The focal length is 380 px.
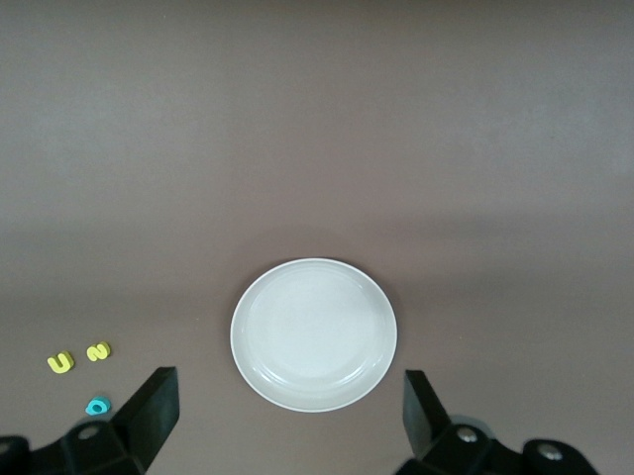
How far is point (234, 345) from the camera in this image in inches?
17.99

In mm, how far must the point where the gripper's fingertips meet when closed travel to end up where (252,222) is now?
306

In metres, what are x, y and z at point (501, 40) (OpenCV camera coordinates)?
(0.201, -0.220, 0.419)

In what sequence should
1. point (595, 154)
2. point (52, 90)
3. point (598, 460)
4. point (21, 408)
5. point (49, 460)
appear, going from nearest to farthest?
point (49, 460) < point (52, 90) < point (595, 154) < point (21, 408) < point (598, 460)

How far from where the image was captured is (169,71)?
1.366 feet

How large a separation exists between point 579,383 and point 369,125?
1.432 feet

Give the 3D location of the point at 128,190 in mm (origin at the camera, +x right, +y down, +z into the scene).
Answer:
(-221, -56, 440)

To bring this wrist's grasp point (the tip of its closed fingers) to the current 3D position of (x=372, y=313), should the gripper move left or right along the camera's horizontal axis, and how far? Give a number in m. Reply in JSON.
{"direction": "right", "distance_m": 0.076}

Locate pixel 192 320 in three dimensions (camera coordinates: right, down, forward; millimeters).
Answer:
(-157, 100, 473)

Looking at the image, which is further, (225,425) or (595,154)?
(225,425)

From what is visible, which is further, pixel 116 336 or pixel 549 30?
pixel 116 336

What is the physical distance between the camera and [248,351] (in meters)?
0.472

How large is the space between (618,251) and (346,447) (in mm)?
429

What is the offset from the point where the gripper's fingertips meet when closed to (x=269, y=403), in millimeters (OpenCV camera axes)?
(-54, 154, 334)

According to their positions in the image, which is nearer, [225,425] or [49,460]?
[49,460]

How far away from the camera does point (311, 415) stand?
50.2 centimetres

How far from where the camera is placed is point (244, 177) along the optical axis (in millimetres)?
441

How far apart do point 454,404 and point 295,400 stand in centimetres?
21.0

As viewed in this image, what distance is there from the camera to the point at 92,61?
41.2 cm

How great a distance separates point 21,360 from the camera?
47.7 centimetres

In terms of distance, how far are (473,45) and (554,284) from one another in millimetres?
304

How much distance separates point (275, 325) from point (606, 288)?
0.418m

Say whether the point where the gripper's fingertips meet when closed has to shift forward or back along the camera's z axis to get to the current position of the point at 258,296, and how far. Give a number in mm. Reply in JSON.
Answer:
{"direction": "forward", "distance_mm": 297}

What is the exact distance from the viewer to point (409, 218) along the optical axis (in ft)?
1.492

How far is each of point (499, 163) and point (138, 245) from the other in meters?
0.436

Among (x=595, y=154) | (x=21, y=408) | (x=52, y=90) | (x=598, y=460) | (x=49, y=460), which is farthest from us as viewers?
(x=598, y=460)

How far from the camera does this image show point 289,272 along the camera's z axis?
0.457 m
